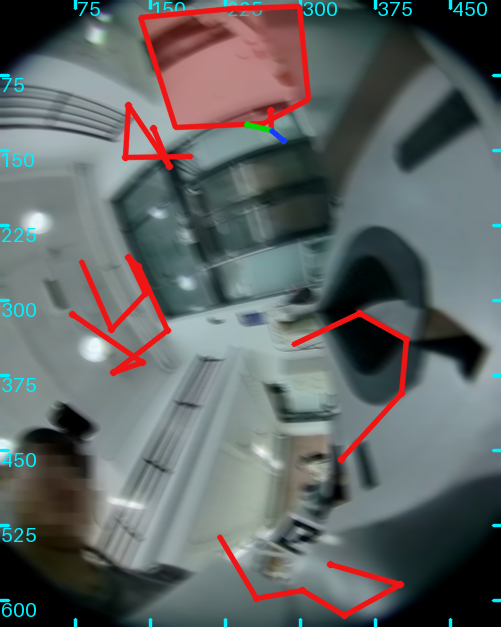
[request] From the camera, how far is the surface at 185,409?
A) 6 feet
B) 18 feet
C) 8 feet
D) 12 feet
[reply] C)
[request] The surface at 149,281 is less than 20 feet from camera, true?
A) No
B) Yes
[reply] B)
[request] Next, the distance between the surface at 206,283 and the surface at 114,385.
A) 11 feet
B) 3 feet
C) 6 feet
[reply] A)
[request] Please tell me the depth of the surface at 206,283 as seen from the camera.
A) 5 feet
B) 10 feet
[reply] B)
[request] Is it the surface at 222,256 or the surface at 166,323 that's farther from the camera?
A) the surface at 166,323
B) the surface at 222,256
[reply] A)
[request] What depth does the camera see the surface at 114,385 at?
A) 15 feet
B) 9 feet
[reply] B)
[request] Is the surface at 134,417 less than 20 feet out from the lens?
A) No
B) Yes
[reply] B)
